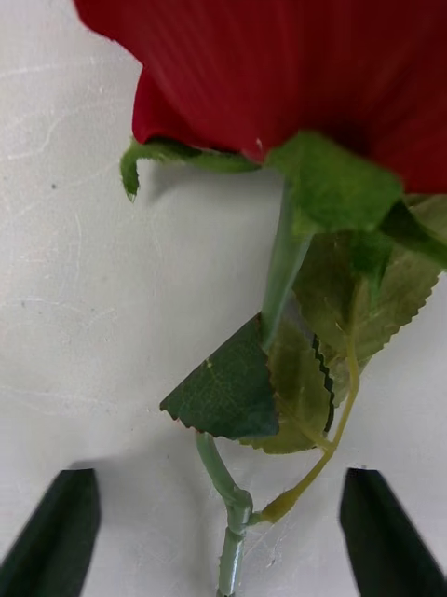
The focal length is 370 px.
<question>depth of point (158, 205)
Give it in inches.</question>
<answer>3.4 inches.</answer>
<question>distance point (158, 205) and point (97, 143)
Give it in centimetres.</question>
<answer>1.9 centimetres.</answer>
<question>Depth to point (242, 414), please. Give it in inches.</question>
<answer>2.7 inches.</answer>
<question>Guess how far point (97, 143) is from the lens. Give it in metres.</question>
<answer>0.081 metres.</answer>
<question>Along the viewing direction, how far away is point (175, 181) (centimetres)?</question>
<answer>8.6 centimetres.</answer>
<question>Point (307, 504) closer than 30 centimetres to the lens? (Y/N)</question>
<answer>Y.</answer>
